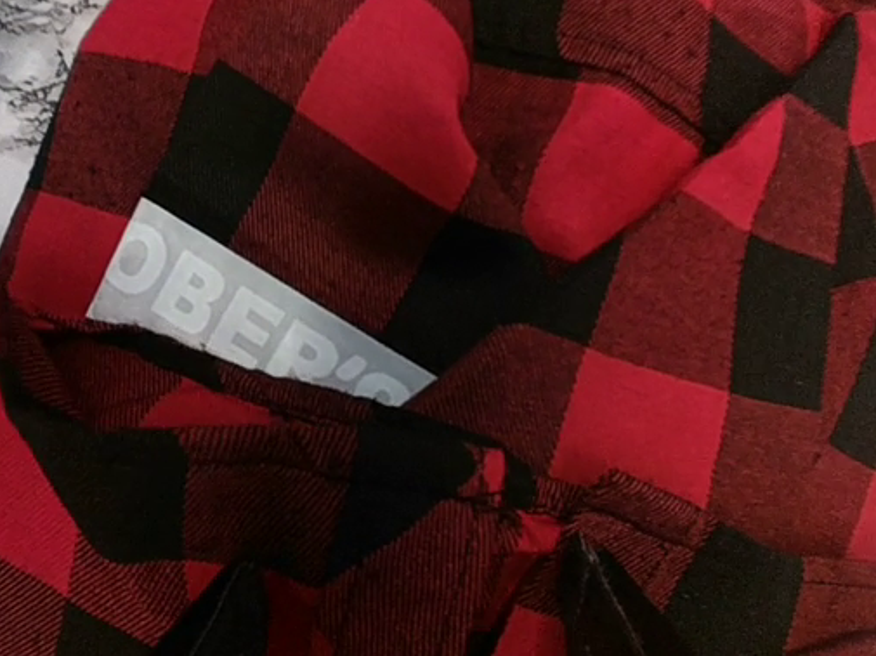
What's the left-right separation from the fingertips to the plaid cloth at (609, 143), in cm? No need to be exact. Right: 5cm.
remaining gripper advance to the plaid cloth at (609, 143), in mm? 63mm.
